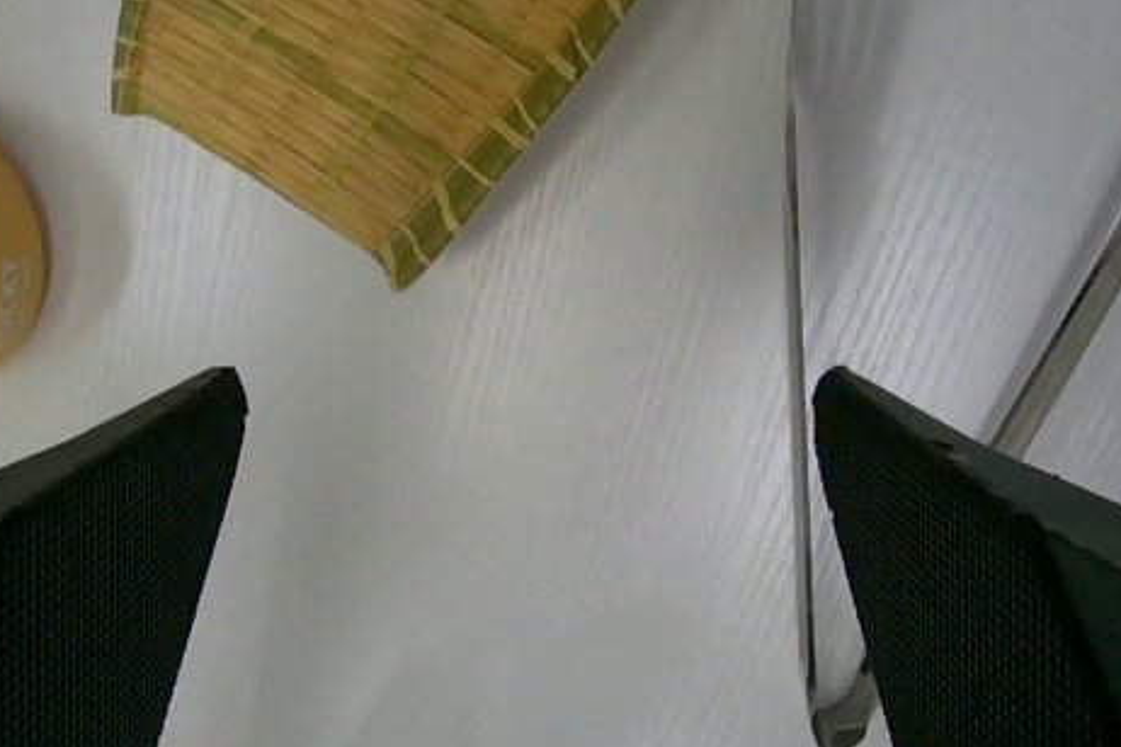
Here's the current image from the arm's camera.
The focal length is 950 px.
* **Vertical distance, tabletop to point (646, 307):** 0.000 m
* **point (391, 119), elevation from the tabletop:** 0.022 m
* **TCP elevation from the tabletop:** 0.180 m
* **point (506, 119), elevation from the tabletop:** 0.031 m
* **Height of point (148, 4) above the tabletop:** 0.030 m
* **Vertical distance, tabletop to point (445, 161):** 0.028 m
